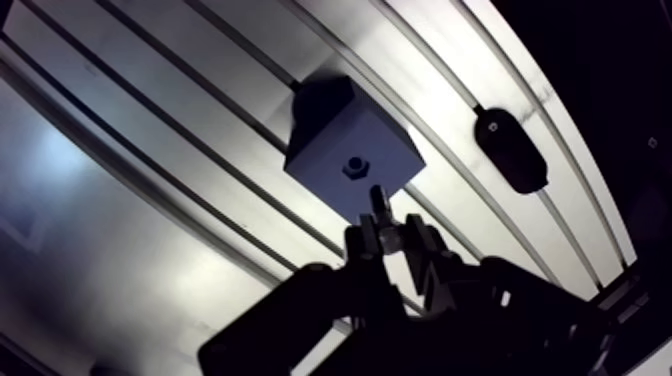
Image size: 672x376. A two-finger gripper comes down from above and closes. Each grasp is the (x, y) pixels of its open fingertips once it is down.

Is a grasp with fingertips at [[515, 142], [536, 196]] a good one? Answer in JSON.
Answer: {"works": false, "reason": "finger_hits_object"}

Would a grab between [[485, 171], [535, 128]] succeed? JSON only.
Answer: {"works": true}

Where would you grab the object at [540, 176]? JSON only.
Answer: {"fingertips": [[486, 173], [534, 126]]}

